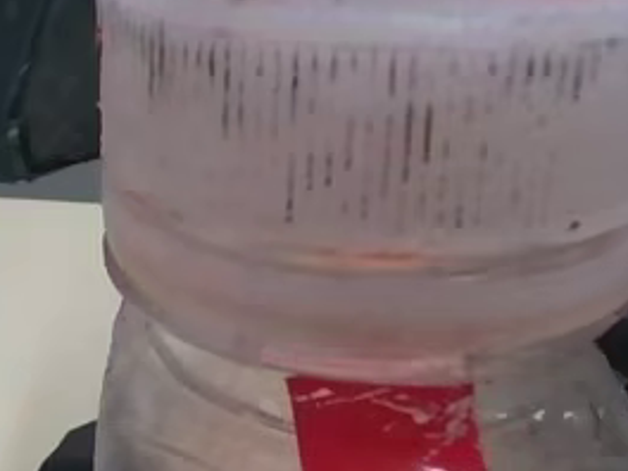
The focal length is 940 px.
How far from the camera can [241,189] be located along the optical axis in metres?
0.06

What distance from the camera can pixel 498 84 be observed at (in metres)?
0.06

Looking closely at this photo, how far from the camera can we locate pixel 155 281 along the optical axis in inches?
2.44

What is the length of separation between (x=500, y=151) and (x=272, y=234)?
14mm

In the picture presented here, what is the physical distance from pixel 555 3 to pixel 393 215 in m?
0.02

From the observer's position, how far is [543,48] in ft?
0.18

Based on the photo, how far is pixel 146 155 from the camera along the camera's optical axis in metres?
0.06

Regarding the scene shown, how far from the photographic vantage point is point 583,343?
0.211 ft

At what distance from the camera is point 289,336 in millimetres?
59

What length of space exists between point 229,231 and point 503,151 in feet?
0.06

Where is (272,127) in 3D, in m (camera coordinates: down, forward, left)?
(-0.006, 0.056, 0.002)

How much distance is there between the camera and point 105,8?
0.06m

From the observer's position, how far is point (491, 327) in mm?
60

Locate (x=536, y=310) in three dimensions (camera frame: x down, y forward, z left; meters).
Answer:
(0.005, 0.061, -0.014)

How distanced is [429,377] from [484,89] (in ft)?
0.06

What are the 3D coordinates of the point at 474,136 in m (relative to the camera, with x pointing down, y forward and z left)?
(-0.006, 0.056, -0.009)
